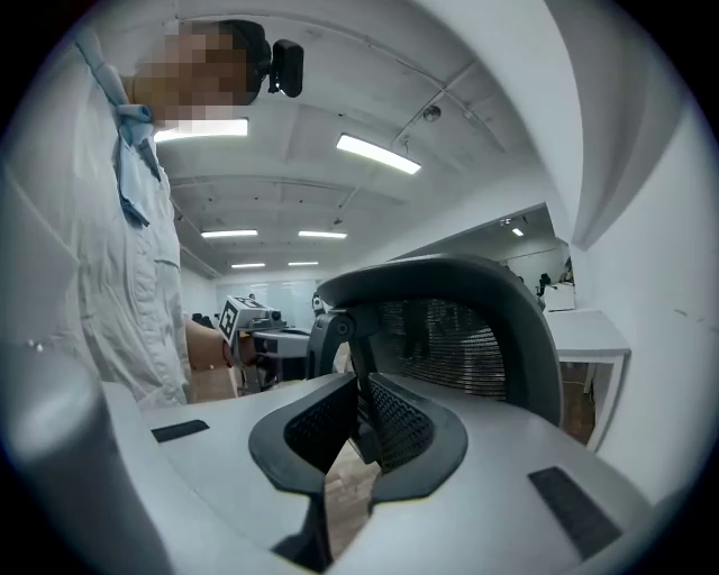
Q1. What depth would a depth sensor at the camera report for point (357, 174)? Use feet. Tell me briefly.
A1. Roughly 9.3 feet from the viewpoint.

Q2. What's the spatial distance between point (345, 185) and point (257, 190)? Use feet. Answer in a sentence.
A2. My estimate is 5.8 feet.

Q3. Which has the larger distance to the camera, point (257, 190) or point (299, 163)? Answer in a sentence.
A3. The more distant is point (257, 190).

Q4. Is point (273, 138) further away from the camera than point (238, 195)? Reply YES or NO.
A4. NO

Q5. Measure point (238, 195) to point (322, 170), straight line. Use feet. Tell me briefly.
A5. 6.2 feet or so.

